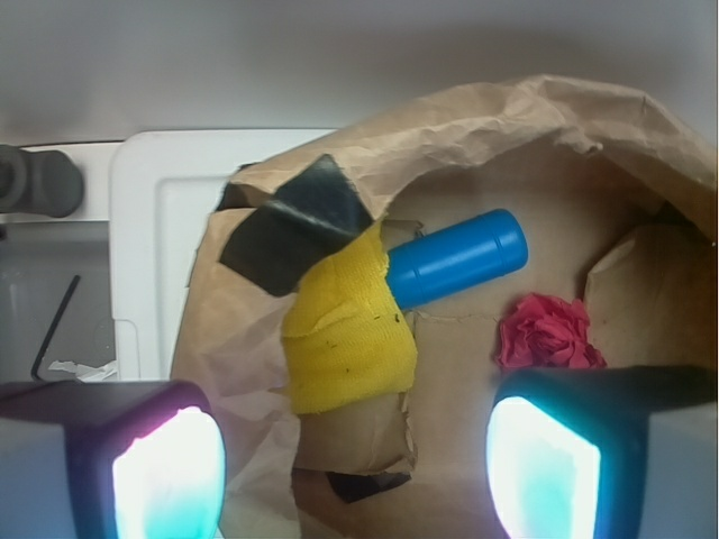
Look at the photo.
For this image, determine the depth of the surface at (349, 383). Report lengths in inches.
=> Maybe 7.2 inches.
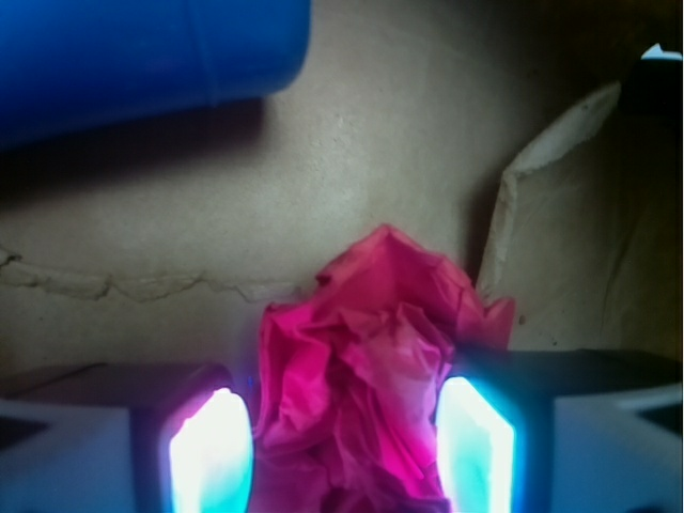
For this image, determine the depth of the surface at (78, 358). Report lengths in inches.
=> Maybe 2.5 inches.
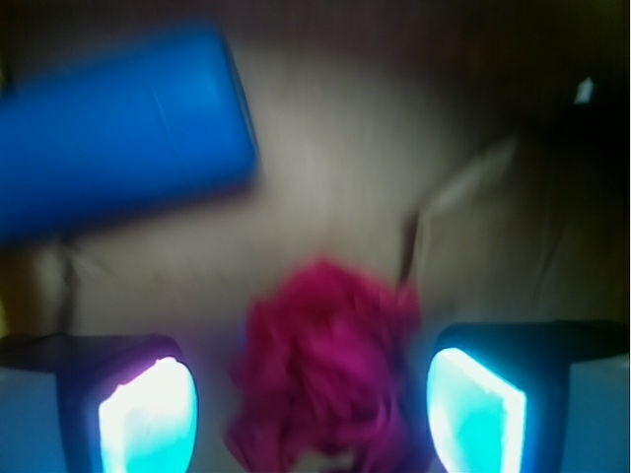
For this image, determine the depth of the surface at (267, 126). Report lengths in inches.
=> Maybe 4.0 inches.
